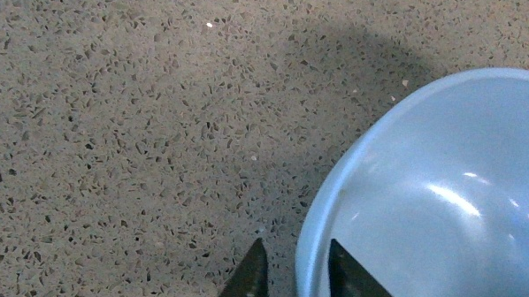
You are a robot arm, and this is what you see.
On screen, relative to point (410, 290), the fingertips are higher.
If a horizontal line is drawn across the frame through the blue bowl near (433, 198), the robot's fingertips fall below it.
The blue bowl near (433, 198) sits 3.1 inches from the gripper's fingertips.
